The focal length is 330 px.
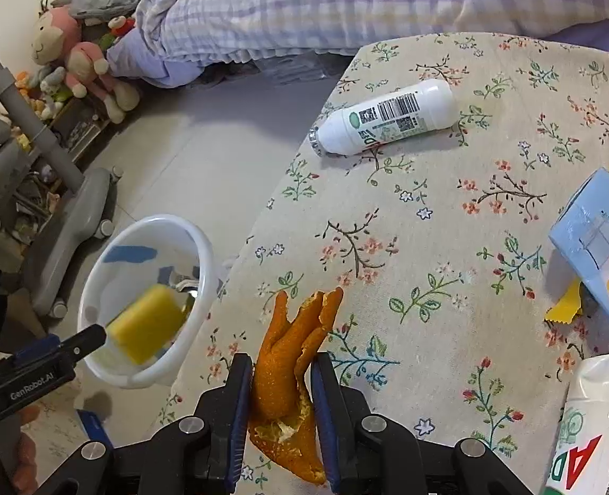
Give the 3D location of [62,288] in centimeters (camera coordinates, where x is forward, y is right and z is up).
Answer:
(92.3, -85.1, -12.6)

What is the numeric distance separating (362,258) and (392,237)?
0.075 ft

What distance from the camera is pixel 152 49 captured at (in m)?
0.797

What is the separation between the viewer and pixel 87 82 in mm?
1116

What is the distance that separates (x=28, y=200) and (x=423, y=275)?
1.709 metres

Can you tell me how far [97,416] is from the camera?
0.606m

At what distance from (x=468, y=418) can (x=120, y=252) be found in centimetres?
37.9

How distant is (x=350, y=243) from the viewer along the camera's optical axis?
8.23 inches

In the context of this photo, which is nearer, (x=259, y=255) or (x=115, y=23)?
(x=259, y=255)

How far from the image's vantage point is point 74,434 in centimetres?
47.4

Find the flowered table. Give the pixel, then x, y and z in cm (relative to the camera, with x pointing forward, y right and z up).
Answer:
(439, 236), at (18.8, 8.2, 0.8)

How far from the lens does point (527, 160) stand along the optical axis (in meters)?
0.186

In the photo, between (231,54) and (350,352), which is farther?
(231,54)

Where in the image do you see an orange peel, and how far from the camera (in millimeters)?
(288, 358), 111 millimeters

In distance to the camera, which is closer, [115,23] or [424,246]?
[424,246]

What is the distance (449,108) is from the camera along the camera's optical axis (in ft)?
0.647

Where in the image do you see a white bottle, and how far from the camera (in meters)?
(386, 118), 0.214 meters

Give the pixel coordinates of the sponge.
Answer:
(146, 323)

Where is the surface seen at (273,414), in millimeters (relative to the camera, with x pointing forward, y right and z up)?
(96, -9, -54)

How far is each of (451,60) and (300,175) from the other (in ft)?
0.637

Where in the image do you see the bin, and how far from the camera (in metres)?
(203,246), 0.290 metres

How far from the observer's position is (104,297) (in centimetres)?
33.8
